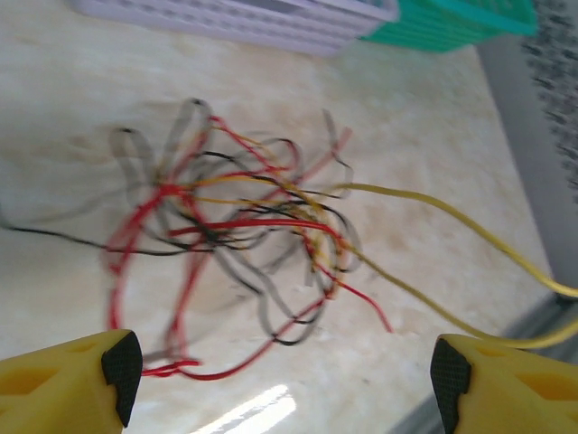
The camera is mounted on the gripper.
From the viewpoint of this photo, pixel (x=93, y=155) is 226 mm away.
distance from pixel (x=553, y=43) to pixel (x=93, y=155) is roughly 684 mm
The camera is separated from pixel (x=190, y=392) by 227 mm.
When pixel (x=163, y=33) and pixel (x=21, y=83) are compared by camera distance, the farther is pixel (x=163, y=33).
